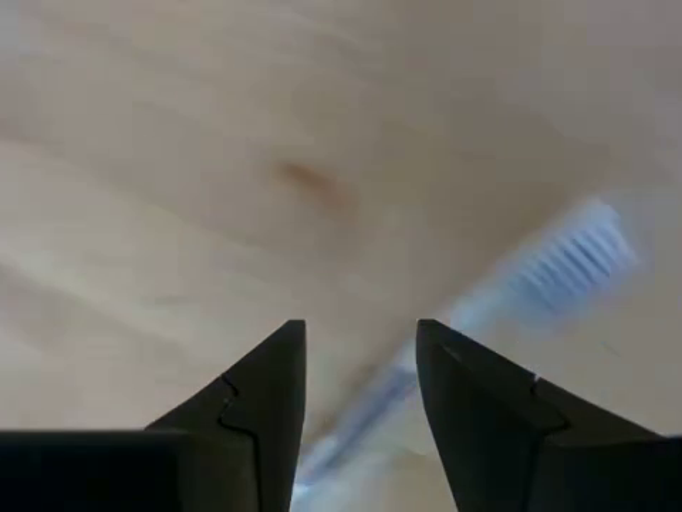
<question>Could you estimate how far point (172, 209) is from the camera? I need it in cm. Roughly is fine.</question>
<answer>Its depth is about 14 centimetres.</answer>
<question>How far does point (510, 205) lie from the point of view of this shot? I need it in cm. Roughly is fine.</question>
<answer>Roughly 12 centimetres from the viewpoint.</answer>
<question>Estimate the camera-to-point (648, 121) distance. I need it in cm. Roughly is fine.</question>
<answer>Depth: 11 centimetres.</answer>
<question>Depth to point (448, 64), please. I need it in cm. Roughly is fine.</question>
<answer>Maybe 11 centimetres.</answer>
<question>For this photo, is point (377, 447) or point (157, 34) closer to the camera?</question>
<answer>Point (157, 34) is closer.</answer>
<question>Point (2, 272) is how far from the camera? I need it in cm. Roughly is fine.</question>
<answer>16 centimetres, roughly.</answer>
